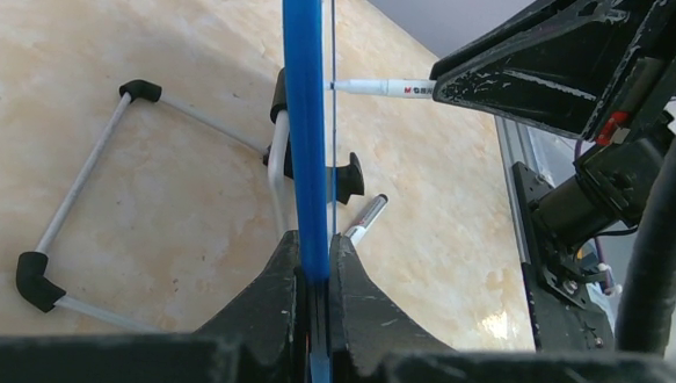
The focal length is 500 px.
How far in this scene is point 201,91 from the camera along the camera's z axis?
0.343m

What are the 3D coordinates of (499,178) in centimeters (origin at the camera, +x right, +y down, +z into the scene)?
(18.3, -1.5, 57.8)

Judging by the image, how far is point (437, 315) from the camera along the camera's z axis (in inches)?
14.04

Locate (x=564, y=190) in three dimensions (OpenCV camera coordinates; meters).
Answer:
(0.232, -0.001, 0.524)

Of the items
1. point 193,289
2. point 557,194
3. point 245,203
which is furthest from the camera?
point 557,194

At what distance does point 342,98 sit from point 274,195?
175 millimetres

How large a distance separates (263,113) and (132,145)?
0.118 metres

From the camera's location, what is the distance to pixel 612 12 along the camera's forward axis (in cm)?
22.7

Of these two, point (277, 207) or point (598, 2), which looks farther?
point (277, 207)

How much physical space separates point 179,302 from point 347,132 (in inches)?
9.20

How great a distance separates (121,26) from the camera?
1.086 feet

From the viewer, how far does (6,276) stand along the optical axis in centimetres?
19.6

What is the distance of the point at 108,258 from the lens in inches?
9.00

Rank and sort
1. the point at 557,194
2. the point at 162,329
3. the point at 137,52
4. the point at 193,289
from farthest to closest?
the point at 557,194 → the point at 137,52 → the point at 193,289 → the point at 162,329

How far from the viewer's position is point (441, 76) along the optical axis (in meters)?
0.267

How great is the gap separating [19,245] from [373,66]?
41.9cm

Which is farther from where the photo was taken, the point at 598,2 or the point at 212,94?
the point at 212,94

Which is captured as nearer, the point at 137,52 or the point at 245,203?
the point at 245,203

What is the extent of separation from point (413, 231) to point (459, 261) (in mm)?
50

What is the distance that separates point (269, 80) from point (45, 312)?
25.7cm

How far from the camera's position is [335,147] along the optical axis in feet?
1.325

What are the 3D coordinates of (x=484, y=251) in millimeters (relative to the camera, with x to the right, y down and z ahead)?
(130, 53, 453)

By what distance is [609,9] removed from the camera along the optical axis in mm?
223
